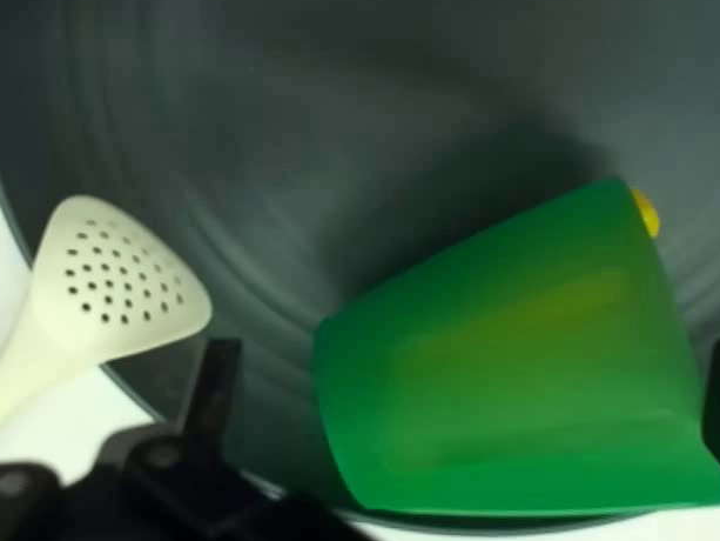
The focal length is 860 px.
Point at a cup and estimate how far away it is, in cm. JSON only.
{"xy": [512, 362], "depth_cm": 18.7}
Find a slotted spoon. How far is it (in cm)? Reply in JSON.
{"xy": [108, 284], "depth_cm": 19.0}
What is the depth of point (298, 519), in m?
0.10
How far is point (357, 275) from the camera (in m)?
0.24
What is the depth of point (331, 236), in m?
0.24
